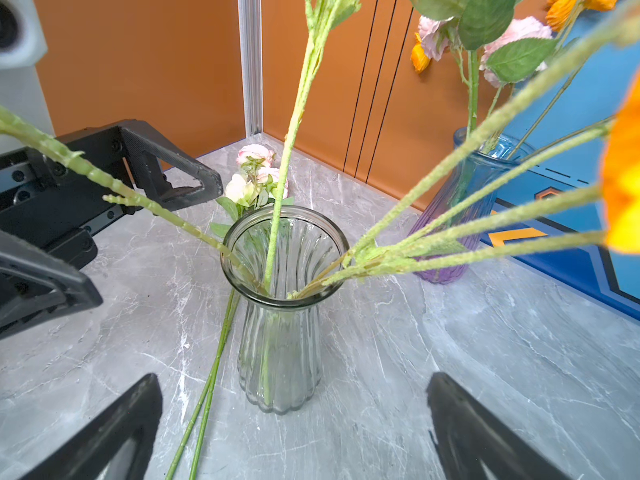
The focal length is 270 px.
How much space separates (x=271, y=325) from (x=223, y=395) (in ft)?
0.530

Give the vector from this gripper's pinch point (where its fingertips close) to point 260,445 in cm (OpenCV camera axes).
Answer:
(-5.6, 16.3, 20.1)

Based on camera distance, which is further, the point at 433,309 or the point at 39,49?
the point at 433,309

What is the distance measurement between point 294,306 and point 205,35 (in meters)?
0.725

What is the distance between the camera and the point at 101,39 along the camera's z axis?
18.32 inches

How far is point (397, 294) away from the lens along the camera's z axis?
465mm

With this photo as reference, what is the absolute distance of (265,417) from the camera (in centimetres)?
31.6

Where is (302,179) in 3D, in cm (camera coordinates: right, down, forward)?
(-4.7, -14.4, 67.0)

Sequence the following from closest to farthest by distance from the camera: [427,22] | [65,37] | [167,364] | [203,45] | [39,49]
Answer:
[39,49] < [167,364] < [427,22] < [65,37] < [203,45]

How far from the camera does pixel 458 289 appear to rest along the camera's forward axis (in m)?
0.489

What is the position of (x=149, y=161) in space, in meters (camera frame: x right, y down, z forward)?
(-0.123, -0.053, 0.181)

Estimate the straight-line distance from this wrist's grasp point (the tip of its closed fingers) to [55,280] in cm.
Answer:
9.7

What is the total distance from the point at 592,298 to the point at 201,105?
0.924 m

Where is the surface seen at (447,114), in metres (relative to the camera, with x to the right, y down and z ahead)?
(0.243, -0.228, 0.541)

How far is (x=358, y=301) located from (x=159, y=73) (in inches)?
24.93

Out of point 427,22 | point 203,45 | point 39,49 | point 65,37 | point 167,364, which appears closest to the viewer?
point 39,49

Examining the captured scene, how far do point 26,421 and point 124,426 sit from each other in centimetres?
36.3

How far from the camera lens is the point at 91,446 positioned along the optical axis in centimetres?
6.1

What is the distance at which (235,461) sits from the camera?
0.284 m

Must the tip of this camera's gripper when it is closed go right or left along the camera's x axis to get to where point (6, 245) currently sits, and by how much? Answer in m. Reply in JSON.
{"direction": "left", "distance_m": 0.109}

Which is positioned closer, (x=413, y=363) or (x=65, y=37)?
(x=413, y=363)

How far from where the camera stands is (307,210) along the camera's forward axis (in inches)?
9.32

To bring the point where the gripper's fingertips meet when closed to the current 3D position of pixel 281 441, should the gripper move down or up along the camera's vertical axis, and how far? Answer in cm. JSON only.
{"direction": "down", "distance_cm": 16.1}

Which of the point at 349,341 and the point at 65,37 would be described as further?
the point at 65,37

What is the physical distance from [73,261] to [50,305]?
0.199 feet

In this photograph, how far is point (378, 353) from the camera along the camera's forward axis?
38.9cm

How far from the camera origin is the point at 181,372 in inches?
13.04
